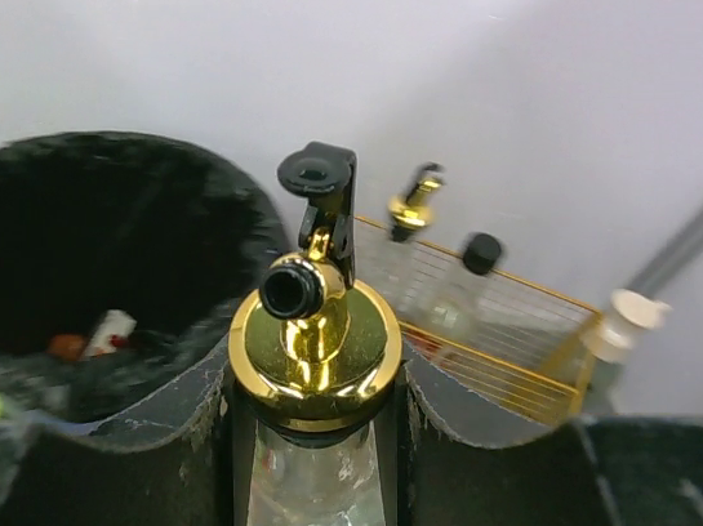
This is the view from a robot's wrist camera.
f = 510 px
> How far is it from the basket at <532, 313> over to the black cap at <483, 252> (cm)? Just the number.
41.0
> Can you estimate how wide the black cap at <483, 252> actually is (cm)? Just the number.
2.9
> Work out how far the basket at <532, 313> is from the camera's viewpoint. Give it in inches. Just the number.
29.7
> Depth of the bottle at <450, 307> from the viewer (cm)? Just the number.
45.1
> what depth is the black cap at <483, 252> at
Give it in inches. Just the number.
15.7
